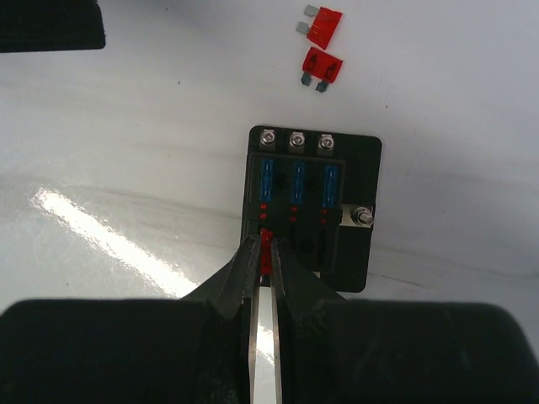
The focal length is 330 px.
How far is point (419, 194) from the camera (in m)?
0.182
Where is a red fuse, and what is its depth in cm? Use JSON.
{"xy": [321, 65], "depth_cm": 17.1}
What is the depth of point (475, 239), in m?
0.186
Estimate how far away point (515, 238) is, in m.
0.187
